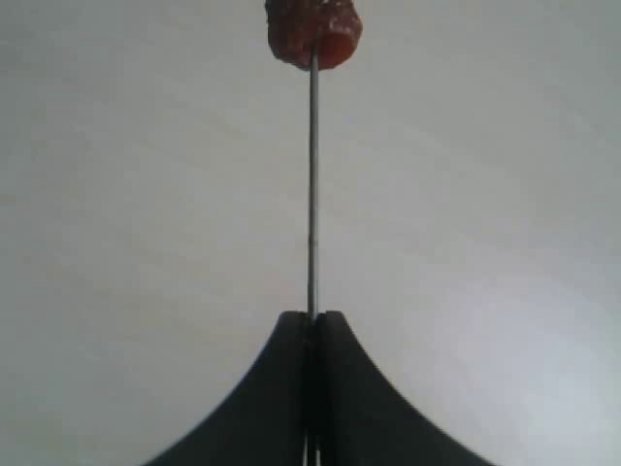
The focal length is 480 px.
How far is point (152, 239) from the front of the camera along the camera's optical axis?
10.84 inches

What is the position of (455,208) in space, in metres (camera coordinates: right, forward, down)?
(0.105, 0.343, -0.004)

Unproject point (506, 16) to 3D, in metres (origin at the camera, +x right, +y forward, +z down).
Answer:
(0.151, 0.370, -0.151)

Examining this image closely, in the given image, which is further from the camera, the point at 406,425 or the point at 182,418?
the point at 182,418

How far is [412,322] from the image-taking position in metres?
0.325

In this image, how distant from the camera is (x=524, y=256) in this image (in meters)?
0.357

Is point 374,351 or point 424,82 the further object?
point 424,82

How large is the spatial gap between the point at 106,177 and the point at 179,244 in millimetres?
55

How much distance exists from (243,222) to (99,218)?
0.080 metres

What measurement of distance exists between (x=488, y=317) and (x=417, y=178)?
0.368ft

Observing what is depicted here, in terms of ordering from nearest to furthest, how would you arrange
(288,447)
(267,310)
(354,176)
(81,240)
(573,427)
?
1. (288,447)
2. (81,240)
3. (267,310)
4. (354,176)
5. (573,427)

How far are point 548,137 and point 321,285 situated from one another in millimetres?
216

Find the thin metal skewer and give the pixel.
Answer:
[313,175]

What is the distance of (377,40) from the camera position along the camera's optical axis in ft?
1.096

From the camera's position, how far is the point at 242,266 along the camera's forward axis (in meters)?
0.292

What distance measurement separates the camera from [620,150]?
0.393 metres

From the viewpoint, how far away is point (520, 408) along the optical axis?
13.58 inches

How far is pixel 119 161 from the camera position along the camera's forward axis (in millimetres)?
272
